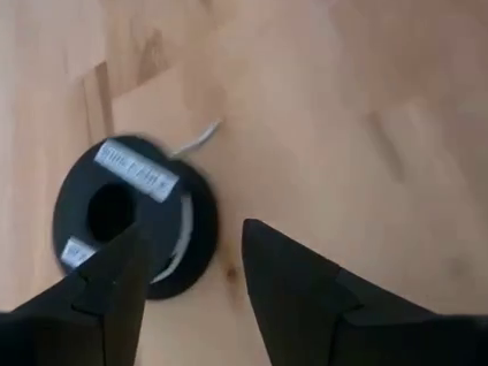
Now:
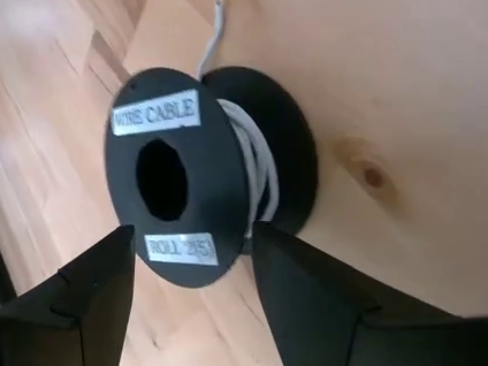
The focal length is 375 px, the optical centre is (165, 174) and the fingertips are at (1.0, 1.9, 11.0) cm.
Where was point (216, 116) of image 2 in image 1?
[175, 203]
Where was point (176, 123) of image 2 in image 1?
[147, 188]
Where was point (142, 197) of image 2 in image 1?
[87, 215]
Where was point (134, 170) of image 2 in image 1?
[91, 195]
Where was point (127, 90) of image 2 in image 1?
[127, 139]
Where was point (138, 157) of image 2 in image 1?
[101, 187]
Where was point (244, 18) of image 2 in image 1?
[216, 141]
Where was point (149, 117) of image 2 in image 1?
[129, 169]
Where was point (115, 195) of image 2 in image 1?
[62, 201]
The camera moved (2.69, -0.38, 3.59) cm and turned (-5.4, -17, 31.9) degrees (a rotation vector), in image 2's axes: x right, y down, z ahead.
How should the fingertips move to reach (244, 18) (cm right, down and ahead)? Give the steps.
In image 1: (216, 141)
Lens distortion: small
Without the rotation = (216, 141) rotated by (5.4, 17, -31.9) degrees = (294, 46)
Shift in x = 294 - 244 = 50 px
Pixels from centre = 294 - 165 = 129 px
Depth = (focal length * move right - pixels from centre * move ahead) / shift = (375 * 2.69 - 129 * 3.59) / 50 = (1008.75 - 463.11) / 50 = 545.64 / 50 = 10.9 cm
Right of the camera = (x - centre x) * depth / focal length = (244 - 165) * 10.9 / 375 = 2.3 cm
Down from the camera = (y - centre y) * depth / focal length = (18 - 174) * 10.9 / 375 = -4.5 cm
From the fingertips = (right, down, depth) - fingertips = (2.3, -4.5, 10.9) - (1.0, 1.9, 11.0) = (1.3, -6.4, -0.1) cm
Would closing now pinch that exact spot? no
